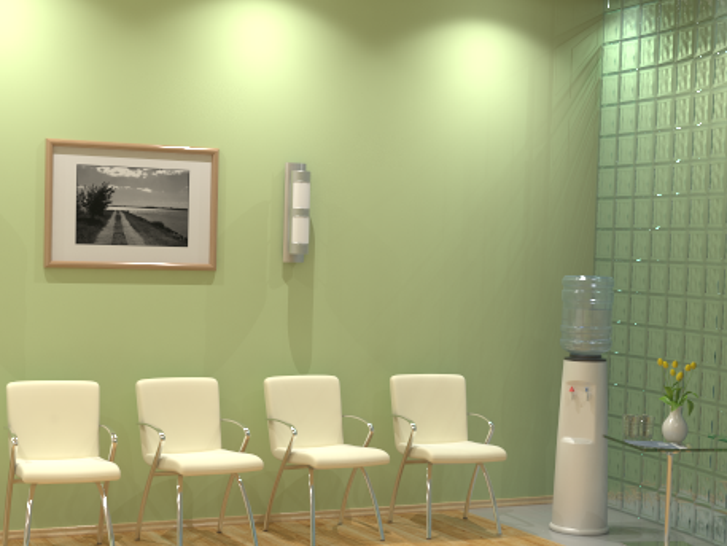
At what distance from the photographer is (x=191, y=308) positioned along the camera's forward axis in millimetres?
8040

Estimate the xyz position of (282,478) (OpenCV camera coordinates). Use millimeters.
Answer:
(-482, 1218, 8328)

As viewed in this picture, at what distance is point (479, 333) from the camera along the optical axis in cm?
892

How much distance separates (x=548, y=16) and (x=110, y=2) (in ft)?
9.48

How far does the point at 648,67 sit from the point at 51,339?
4.00 m

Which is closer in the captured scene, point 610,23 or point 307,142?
point 307,142

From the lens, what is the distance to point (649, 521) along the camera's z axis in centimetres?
868

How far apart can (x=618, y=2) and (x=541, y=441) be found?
2.87 m

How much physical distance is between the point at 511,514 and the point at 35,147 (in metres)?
3.65

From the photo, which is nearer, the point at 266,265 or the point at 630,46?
the point at 266,265

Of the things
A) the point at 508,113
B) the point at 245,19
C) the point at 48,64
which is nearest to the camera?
the point at 48,64

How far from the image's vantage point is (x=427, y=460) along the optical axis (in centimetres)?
829

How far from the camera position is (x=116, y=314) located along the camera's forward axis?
25.7 ft

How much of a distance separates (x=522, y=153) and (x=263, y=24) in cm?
192

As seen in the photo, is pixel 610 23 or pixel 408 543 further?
pixel 610 23

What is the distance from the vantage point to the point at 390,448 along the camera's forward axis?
8.66 m

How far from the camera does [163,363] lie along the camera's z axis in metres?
7.96

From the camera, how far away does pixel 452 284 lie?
883cm

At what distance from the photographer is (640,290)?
29.0 feet

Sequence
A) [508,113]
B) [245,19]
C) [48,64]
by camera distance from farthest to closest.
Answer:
[508,113]
[245,19]
[48,64]

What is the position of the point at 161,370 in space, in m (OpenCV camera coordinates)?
(-1.15, 0.55, 7.96)

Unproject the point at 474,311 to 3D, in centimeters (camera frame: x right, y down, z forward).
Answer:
(70, 24, 891)

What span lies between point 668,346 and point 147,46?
3.56m
